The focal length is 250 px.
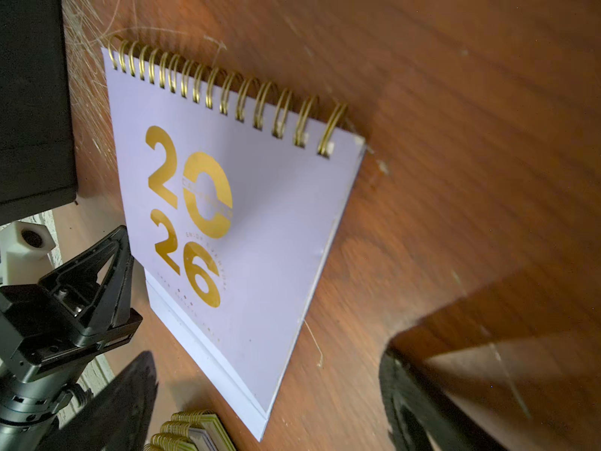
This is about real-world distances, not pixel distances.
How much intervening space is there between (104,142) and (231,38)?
0.17m

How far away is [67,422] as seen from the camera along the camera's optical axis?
0.185 feet

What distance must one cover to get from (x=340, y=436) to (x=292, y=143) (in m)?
0.14

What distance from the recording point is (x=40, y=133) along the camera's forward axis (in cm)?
20.6

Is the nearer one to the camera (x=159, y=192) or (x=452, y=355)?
(x=452, y=355)

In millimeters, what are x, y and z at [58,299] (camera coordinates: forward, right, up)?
(181, -194, -55)

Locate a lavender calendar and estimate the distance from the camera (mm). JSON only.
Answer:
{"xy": [246, 219], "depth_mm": 114}

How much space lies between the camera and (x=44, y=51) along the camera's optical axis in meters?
0.17

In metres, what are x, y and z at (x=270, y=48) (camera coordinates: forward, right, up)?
(0.085, -0.011, 0.057)

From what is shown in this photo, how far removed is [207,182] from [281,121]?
0.05 meters

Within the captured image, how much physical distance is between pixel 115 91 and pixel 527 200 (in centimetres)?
19.8

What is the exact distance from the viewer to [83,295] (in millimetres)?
195

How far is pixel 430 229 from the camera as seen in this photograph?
0.253ft

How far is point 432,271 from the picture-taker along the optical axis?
0.08 metres

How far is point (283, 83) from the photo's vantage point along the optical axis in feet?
0.28

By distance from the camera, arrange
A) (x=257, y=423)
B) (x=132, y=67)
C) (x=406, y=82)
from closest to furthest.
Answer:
(x=406, y=82) → (x=132, y=67) → (x=257, y=423)

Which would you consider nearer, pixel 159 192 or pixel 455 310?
pixel 455 310

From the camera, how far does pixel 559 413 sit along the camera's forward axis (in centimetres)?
7.5
